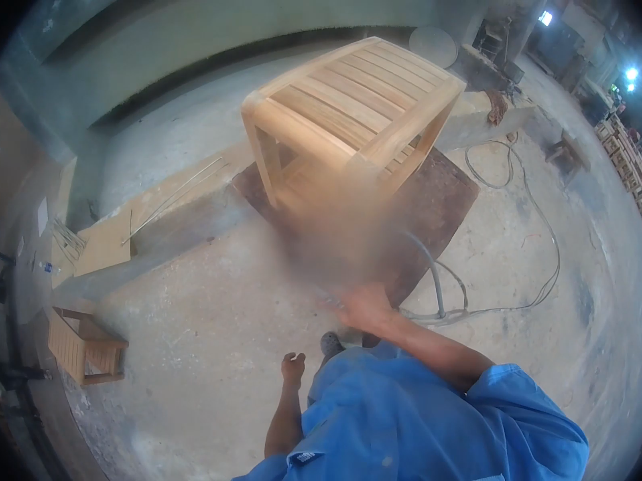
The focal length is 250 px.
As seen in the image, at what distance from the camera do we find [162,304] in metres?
1.354

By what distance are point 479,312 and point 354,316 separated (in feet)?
4.693

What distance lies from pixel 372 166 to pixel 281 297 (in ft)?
3.765

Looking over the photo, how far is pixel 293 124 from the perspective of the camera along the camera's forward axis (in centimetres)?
38.6

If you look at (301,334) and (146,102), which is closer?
(301,334)

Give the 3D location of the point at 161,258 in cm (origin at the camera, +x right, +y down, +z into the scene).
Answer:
(-102.7, 11.5, 134.7)

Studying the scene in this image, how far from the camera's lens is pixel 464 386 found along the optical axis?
1.005ft

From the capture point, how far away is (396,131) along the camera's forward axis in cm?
38.4

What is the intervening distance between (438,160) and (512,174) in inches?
62.60

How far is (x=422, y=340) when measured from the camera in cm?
35.9

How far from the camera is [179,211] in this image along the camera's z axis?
41.48 inches

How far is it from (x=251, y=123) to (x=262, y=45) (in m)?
2.182

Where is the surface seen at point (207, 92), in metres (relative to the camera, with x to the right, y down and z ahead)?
(-1.096, -1.403, 1.846)

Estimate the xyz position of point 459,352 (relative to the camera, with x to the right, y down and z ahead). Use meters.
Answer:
(0.229, 0.187, 0.332)

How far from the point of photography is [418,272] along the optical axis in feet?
2.437

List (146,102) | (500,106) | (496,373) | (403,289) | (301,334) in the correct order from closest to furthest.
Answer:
(496,373), (403,289), (301,334), (500,106), (146,102)

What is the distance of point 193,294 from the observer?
136.2cm

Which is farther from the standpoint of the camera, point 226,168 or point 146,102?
point 146,102

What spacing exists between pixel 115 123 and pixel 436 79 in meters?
2.665

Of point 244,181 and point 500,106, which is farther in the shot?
point 500,106

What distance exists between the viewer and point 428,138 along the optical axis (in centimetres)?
70.3

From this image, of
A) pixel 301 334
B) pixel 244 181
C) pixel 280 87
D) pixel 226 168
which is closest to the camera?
pixel 280 87

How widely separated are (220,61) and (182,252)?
1.825m
